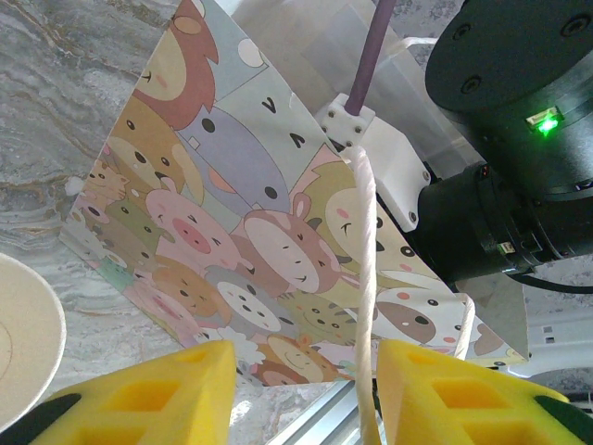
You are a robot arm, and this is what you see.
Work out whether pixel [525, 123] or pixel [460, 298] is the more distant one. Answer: Pixel [460, 298].
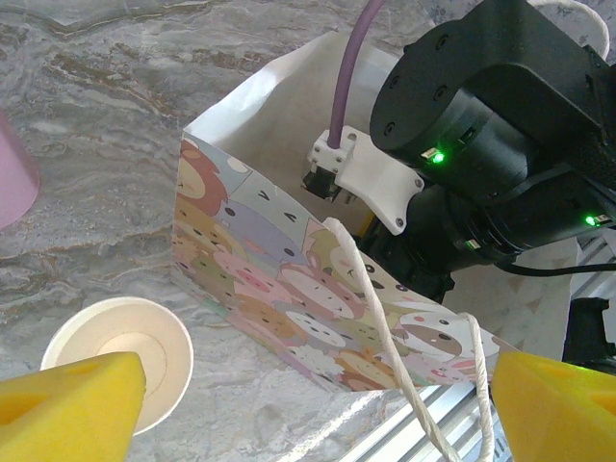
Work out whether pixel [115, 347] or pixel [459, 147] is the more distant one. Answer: Pixel [115, 347].
